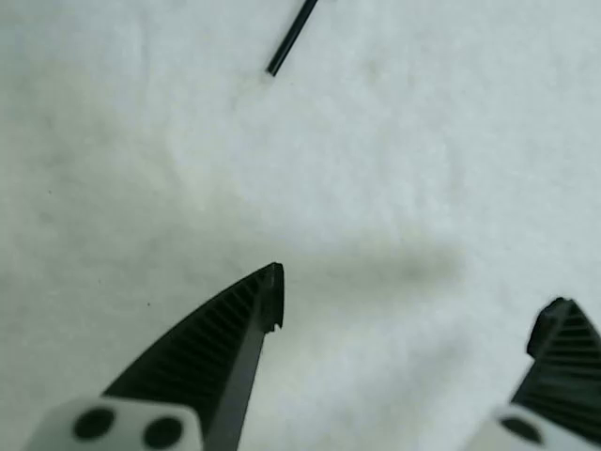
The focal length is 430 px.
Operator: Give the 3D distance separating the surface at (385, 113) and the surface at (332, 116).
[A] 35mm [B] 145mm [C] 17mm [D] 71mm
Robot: C
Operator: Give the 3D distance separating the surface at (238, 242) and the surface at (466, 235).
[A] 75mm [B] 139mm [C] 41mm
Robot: A
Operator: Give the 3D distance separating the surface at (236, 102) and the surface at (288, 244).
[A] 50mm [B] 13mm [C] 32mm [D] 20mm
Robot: A
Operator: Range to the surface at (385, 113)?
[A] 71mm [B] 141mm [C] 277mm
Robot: B
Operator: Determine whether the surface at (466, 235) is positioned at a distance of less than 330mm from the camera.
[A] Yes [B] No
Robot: A
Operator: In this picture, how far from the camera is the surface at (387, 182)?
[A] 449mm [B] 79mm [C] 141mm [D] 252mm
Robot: C
